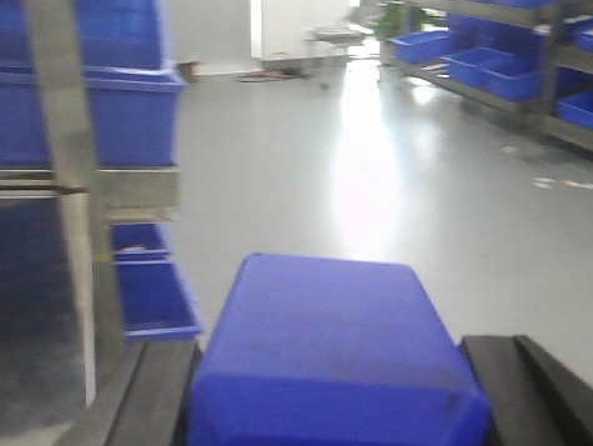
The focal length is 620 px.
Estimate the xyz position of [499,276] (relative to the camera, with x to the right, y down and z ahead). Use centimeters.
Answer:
(84.9, 22.5, 254.5)

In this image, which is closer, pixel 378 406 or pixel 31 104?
pixel 378 406

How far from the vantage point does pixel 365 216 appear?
124.00 inches

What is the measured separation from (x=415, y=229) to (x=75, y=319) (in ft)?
8.261

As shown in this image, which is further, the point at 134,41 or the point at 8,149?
the point at 134,41

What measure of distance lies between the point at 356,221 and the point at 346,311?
302.4 centimetres

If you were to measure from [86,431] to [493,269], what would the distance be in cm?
267.4

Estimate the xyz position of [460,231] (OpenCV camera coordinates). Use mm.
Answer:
(790, 43, 2947)

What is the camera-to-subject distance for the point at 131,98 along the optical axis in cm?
96.2

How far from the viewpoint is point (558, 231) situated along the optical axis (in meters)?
2.858

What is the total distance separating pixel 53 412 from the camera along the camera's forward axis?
513 millimetres

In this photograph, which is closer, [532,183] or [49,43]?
[49,43]

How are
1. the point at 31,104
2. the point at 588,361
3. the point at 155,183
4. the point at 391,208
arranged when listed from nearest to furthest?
the point at 31,104, the point at 155,183, the point at 588,361, the point at 391,208

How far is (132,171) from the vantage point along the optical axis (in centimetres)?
101.8

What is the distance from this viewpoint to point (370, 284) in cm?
11.5

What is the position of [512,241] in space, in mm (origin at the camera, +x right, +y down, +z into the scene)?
(989, 87, 2788)

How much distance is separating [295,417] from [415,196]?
3.332 m

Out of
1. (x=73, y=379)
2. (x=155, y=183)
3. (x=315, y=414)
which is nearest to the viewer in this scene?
(x=315, y=414)

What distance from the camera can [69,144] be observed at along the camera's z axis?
0.839 metres

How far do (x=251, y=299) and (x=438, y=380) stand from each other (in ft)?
0.116

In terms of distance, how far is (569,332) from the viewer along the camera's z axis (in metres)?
2.177

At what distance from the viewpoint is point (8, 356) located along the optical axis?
1.881 feet

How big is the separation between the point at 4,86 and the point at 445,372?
3.065 ft
